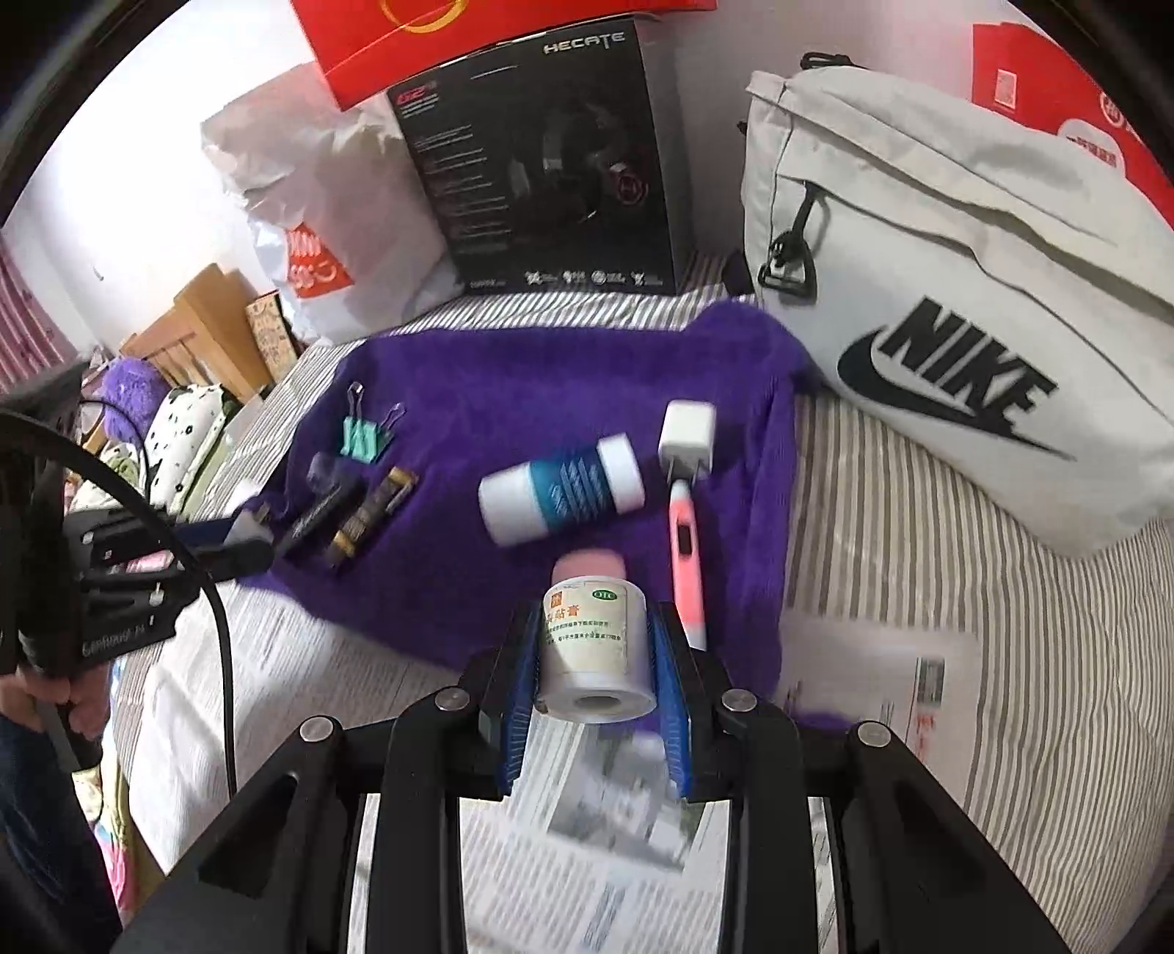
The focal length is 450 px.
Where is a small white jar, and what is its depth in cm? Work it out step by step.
Location: (596, 649)
Edges: (542, 637), (647, 637)
Size in the image = 647 − 542 = 105 px
True size ≈ 2.5 cm
Distance = focal length × true size / size in the image = 450 × 2.5 / 105 = 10.7 cm
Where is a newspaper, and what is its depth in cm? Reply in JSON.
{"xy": [588, 843], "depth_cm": 14.9}
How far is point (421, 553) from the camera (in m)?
0.243
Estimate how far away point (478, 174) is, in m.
0.287
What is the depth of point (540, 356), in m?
0.293
